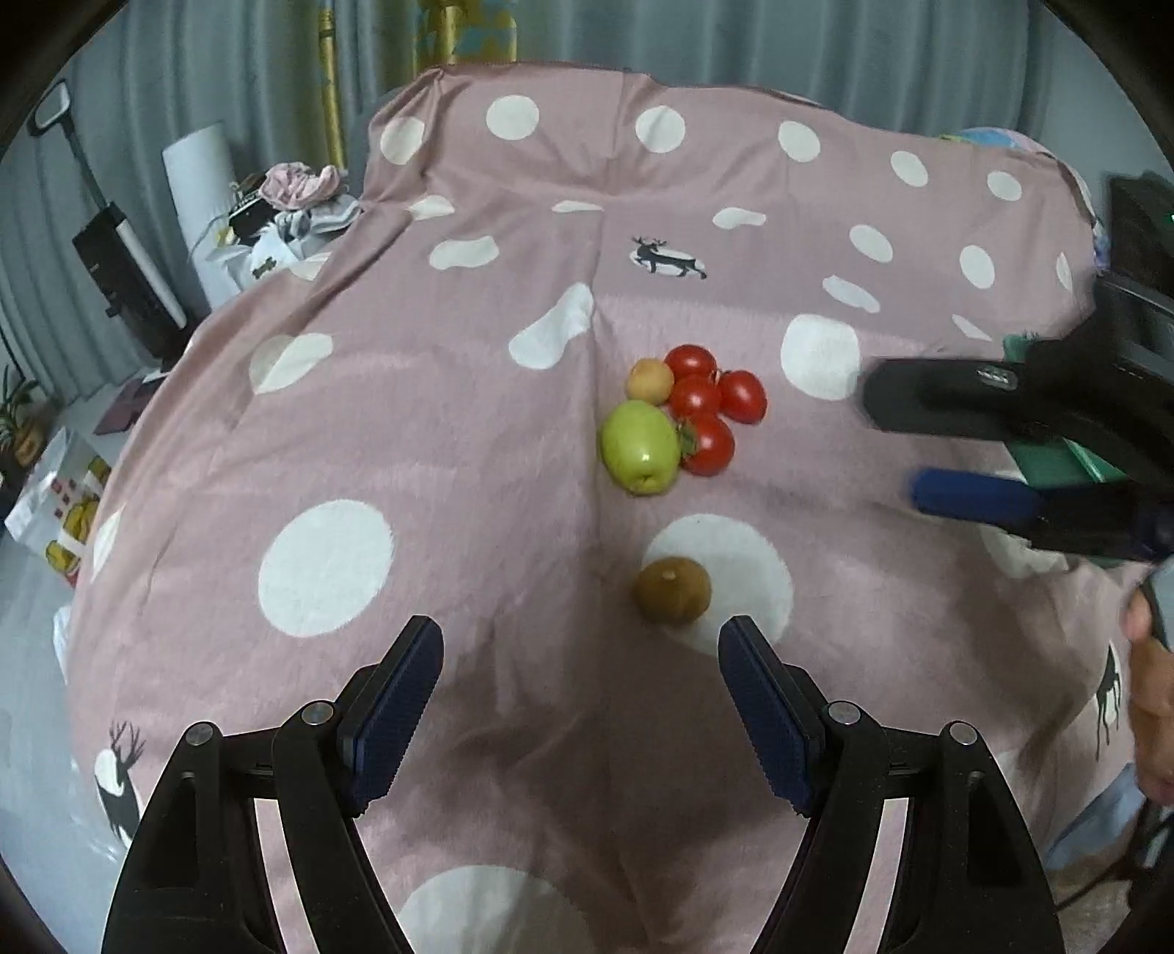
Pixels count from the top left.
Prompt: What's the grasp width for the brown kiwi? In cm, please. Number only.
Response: 2.9

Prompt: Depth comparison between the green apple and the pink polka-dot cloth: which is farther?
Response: pink polka-dot cloth

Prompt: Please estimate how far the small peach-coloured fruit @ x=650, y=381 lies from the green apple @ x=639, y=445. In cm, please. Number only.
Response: 5.8

